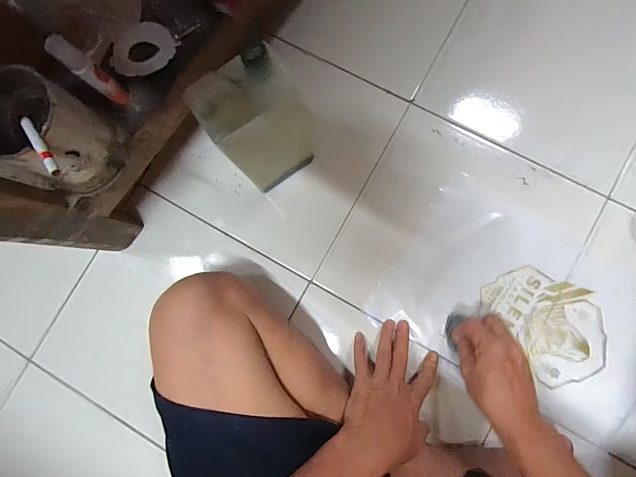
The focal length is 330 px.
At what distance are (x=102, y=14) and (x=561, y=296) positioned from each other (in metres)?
0.67

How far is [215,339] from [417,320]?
0.27m

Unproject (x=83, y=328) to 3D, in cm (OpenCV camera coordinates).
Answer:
(-34.7, 13.4, 49.5)

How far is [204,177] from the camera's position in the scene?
50.5 centimetres

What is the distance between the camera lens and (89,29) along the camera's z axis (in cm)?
38.9

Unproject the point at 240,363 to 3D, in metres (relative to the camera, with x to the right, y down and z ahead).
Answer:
(-0.080, 0.131, 0.348)

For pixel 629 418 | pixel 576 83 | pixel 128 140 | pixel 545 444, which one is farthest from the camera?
pixel 576 83

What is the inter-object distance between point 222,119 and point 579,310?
1.624 ft

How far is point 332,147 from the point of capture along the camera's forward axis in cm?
49.2

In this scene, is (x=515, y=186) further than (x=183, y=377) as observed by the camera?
Yes

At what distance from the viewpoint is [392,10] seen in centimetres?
61.4

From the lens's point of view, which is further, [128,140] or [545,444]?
[128,140]

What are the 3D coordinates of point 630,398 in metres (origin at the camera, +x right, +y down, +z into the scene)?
(0.398, 0.204, 0.423)

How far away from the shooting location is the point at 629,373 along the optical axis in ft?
1.40

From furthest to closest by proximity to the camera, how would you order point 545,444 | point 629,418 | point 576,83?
point 576,83 → point 629,418 → point 545,444

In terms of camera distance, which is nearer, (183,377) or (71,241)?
(183,377)

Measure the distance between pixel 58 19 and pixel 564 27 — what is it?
72.8cm

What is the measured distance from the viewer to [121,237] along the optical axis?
460mm

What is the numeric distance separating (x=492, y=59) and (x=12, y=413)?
0.96 meters

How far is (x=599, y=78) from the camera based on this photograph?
536 mm

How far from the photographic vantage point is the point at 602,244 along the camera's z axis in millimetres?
450

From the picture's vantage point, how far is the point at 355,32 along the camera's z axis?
0.62 metres

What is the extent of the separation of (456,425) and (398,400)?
0.388ft
